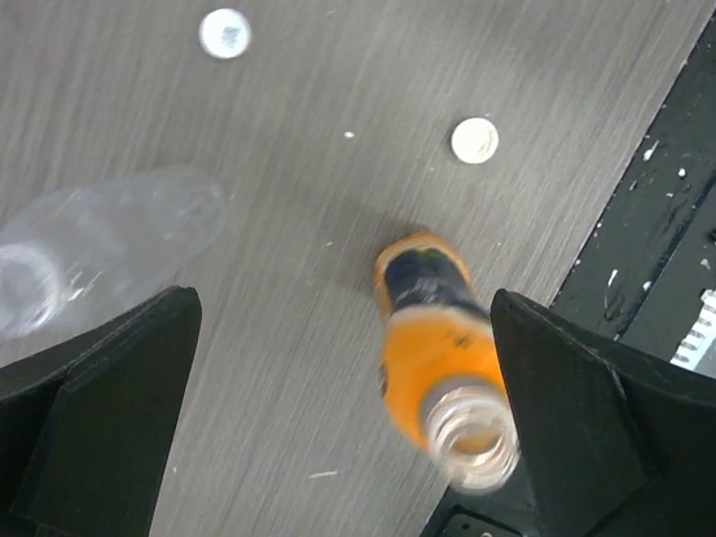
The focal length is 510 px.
If I want a cropped picture showing the orange bottle at x=439, y=353 without the white cap at x=224, y=32, should I cut from the left or right side?
left

If the photo were rotated 90 degrees clockwise, would the white cap at x=224, y=32 appear below or above the orange bottle at x=439, y=353?
above

Suppose one were moved onto the camera's line of sight to the other, both keeping their distances. Which of the orange bottle at x=439, y=353 or the white cap at x=224, y=32 would do the blocking?
the orange bottle

